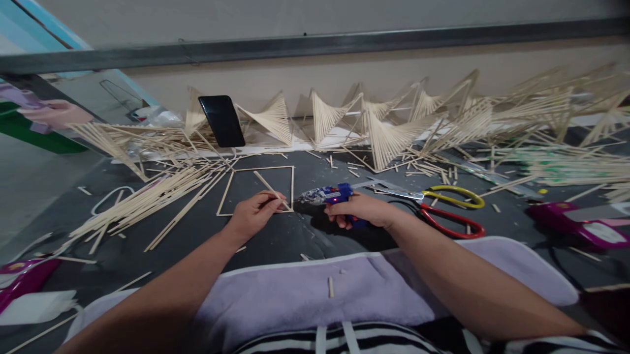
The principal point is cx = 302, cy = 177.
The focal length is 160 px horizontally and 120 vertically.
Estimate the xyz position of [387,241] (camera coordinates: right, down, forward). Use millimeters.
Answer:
(160, 161, 294)

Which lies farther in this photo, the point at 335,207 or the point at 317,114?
the point at 317,114

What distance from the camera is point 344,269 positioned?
0.248 m

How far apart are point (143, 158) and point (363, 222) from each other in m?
0.633

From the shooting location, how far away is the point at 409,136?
0.349 m

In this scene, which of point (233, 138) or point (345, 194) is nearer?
point (345, 194)

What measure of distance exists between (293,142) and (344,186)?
0.304m

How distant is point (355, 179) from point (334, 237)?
0.186 metres

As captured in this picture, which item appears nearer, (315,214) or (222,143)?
(315,214)

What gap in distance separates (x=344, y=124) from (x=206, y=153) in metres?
0.474

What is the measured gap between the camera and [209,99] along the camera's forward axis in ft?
1.221

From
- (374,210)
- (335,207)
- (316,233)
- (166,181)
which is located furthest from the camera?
(166,181)

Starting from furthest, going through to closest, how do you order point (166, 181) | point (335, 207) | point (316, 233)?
point (166, 181) → point (316, 233) → point (335, 207)

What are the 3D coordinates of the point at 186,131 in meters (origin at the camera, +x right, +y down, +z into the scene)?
(-0.337, -0.177, 0.452)

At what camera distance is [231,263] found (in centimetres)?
26.2

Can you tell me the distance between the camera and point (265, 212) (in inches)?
10.51

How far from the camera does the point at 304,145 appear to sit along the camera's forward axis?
0.484 m

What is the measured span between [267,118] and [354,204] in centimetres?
37.8

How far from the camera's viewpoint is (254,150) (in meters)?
0.477

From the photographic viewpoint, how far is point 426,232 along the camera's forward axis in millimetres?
218

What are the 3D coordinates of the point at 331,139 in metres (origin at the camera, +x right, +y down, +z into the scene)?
(0.093, -0.158, 0.497)

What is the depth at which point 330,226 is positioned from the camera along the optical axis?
308 mm

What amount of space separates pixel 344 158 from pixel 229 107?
0.343 m
